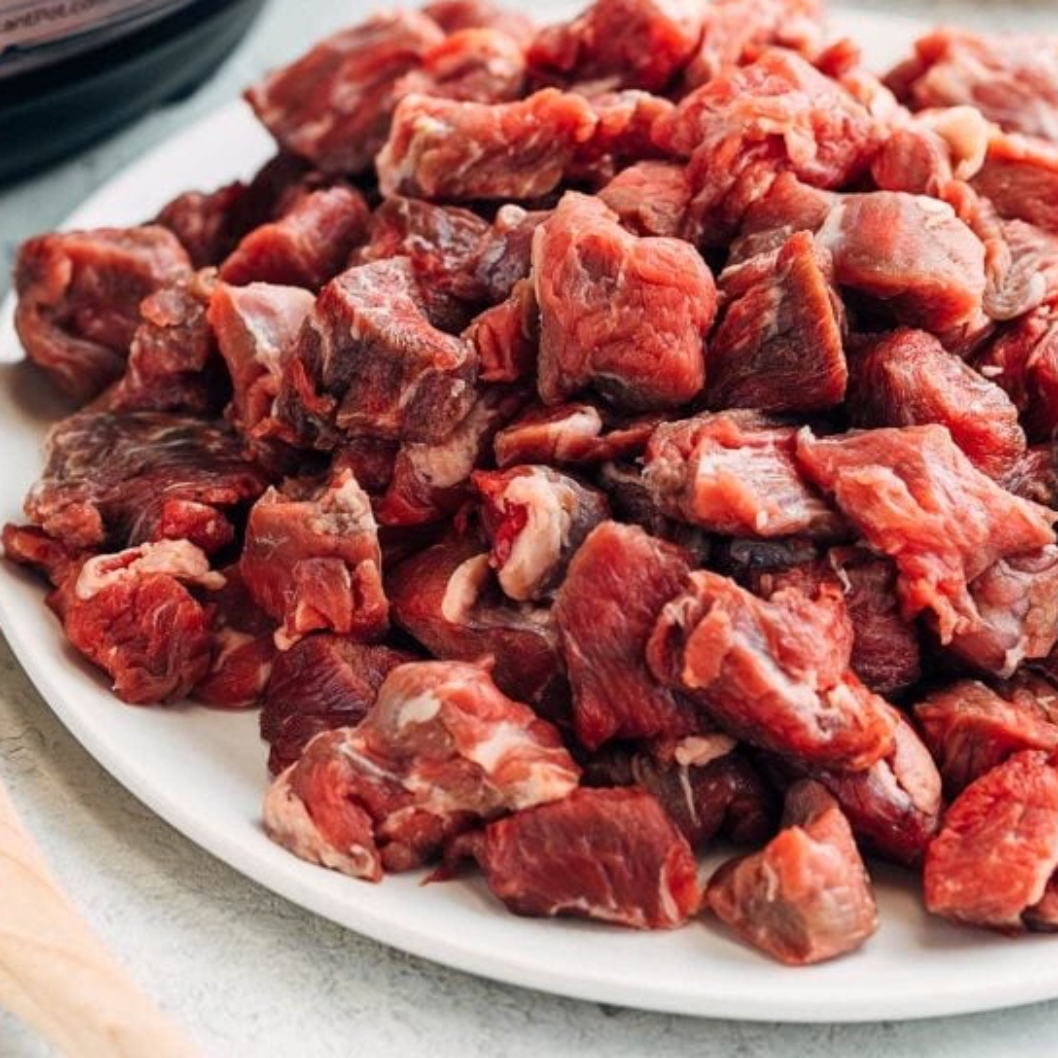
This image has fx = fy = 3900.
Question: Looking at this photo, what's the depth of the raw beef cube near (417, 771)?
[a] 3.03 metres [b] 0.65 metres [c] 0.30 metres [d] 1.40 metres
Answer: [b] 0.65 metres

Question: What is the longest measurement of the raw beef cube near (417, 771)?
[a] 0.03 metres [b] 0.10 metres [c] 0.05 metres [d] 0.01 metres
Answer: [c] 0.05 metres

